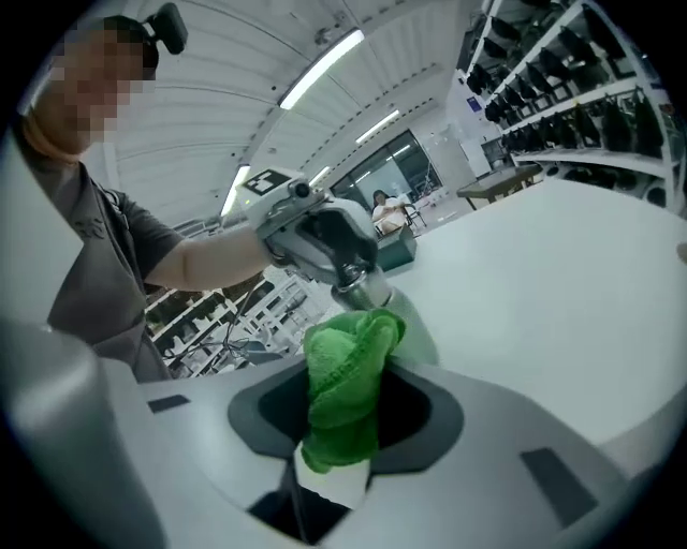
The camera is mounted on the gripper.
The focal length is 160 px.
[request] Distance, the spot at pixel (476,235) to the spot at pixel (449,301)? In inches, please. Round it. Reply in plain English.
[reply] The distance of the spot at pixel (476,235) from the spot at pixel (449,301) is about 9 in.
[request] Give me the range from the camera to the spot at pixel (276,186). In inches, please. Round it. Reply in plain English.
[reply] The z-distance from the camera to the spot at pixel (276,186) is 7 in.
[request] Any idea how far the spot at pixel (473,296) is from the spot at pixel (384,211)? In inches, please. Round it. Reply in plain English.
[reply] The direct distance between the spot at pixel (473,296) and the spot at pixel (384,211) works out to 104 in.
